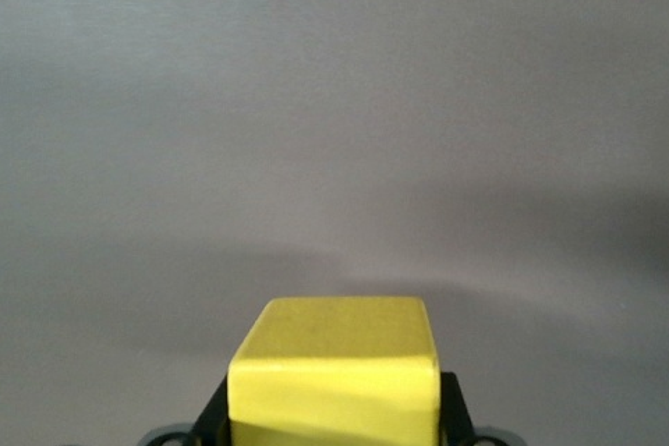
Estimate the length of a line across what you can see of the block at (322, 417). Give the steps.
Physical span ≈ 5.0 cm
Opposite edges: (229, 417), (439, 417)
Span in pixels = 439 - 229 = 210 px
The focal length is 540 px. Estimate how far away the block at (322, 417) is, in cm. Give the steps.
Distance from the camera = focal length * physical span / span in pixels = 540 * 5.0 / 210 = 12.9 cm
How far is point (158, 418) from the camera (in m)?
0.24
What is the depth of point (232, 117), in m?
0.22
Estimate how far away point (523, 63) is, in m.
0.21
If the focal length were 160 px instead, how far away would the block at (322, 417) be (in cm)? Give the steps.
Distance from the camera = focal length * physical span / span in pixels = 160 * 5.0 / 210 = 3.8 cm
